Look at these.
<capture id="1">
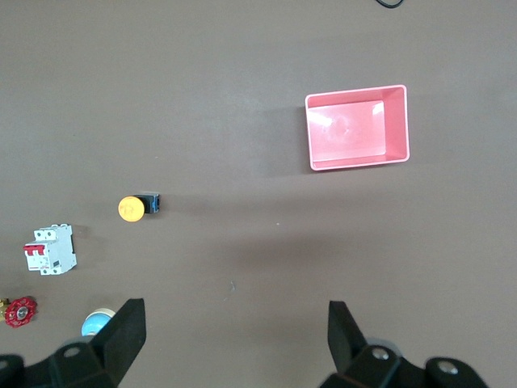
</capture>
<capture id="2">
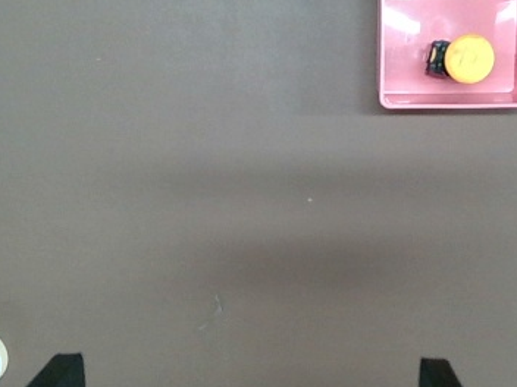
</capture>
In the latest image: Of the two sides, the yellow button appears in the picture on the right.
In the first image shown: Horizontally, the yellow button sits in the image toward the left.
